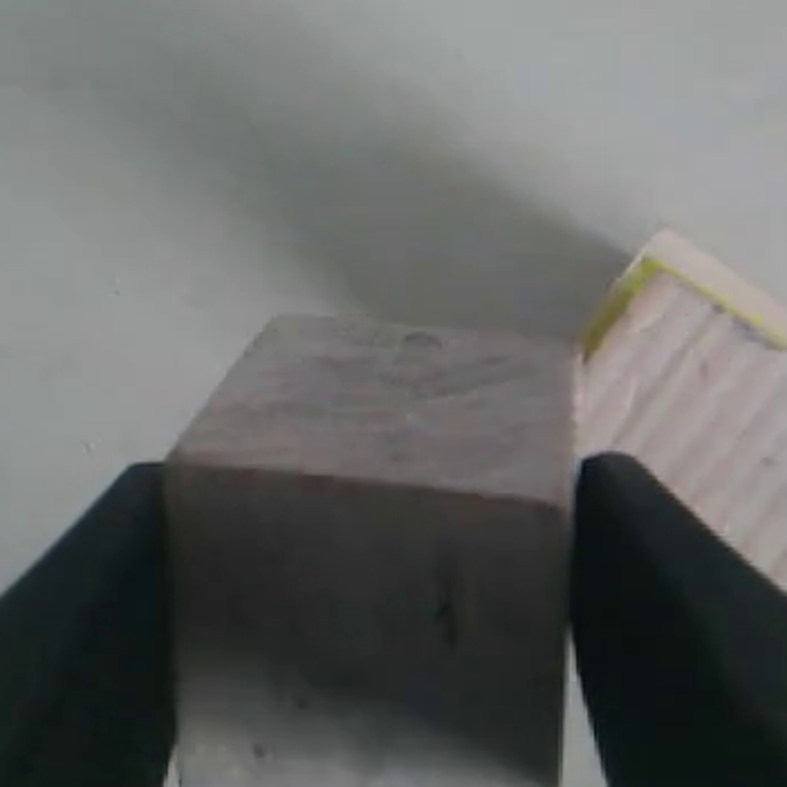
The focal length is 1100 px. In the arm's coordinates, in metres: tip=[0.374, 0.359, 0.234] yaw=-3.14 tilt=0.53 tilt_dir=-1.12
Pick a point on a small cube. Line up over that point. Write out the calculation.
Small cube: pixel (371, 570)
Going straight down, the gripper lands at: (381, 545)
Gap right in the picture ≈ 0.003 m
Gap up in the picture ≈ 0.001 m
Picture right, in the arm's axes = (cos(yaw), sin(yaw)) = (cos(-3.14), sin(-3.14)) = (-1.000, -0.002)
Picture up, in the arm's axes = (-sin(yaw), cos(yaw)) = (0.002, -1.000)
Move = gap right * picture right + gap up * picture up = 0.003 * (-1.000, -0.002) + 0.001 * (0.002, -1.000) = (-0.003, -0.001) m
Target = tip + move = (0.374, 0.359) + (-0.003, -0.001) = (0.371, 0.358) m
Length of the move = sqrt((-0.003)^2 + (-0.001)^2) = 0.003 m
Already lined up (within 0.02 m)? 0.003 < 0.02, so yes
